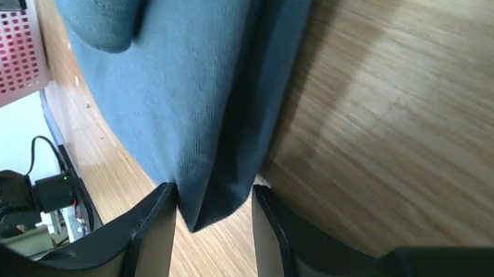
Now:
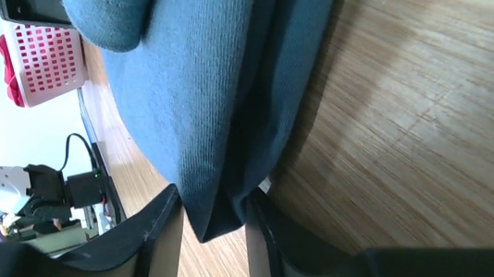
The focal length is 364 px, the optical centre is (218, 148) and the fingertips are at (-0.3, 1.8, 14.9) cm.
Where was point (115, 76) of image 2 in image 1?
[93, 76]
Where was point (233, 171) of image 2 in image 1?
[223, 162]
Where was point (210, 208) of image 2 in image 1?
[201, 199]
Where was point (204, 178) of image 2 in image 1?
[198, 171]
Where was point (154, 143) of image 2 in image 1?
[150, 139]
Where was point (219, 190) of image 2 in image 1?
[210, 182]
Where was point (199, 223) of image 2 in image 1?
[191, 216]
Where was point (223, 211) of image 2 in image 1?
[212, 201]
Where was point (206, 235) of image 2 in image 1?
[195, 227]
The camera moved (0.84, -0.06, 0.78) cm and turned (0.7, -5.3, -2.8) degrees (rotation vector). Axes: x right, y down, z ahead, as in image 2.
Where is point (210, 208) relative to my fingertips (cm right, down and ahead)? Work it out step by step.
Same point in image 1: (201, 199)
Lens distortion: small
Without the rotation = (201, 199) rotated by (-0.7, 5.3, 2.8) degrees = (232, 203)
Disparity in x = 232 − 210 = 22 px
Pixels from centre = 232 − 218 = 14 px
Depth = (focal length × move right − pixels from centre × move ahead) ÷ disparity = (364 × 0.84 − 14 × 0.78) ÷ 22 = (305.76 − 10.92) ÷ 22 = 294.84 ÷ 22 = 13.4 cm
Right of the camera = (x − centre x) × depth ÷ focal length = (210 − 218) × 13.4 ÷ 364 = -0.3 cm
Down from the camera = (y − centre y) × depth ÷ focal length = (208 − 148) × 13.4 ÷ 364 = 2.2 cm
Offset = (right, down, depth) − fingertips = (-0.3, 2.2, 13.4) − (-0.3, 1.8, 14.9) = (0.0, 0.4, -1.5) cm
Would the fingertips close on that exact spot? yes
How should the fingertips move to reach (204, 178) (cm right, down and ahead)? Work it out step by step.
Same point in image 1: (198, 171)
Lens distortion: small
Without the rotation = (198, 171) rotated by (-0.7, 5.3, 2.8) degrees = (230, 175)
Disparity in x = 230 − 204 = 26 px
Pixels from centre = 230 − 218 = 12 px
Depth = (focal length × move right − pixels from centre × move ahead) ÷ disparity = (364 × 0.84 − 12 × 0.78) ÷ 26 = (305.76 − 9.36) ÷ 26 = 296.4 ÷ 26 = 11.4 cm
Right of the camera = (x − centre x) × depth ÷ focal length = (204 − 218) × 11.4 ÷ 364 = -0.4 cm
Down from the camera = (y − centre y) × depth ÷ focal length = (178 − 148) × 11.4 ÷ 364 = 0.9 cm
Offset = (right, down, depth) − fingertips = (-0.4, 0.9, 11.4) − (-0.3, 1.8, 14.9) = (-0.1, -0.9, -3.5) cm
Would the fingertips close on that exact spot? no
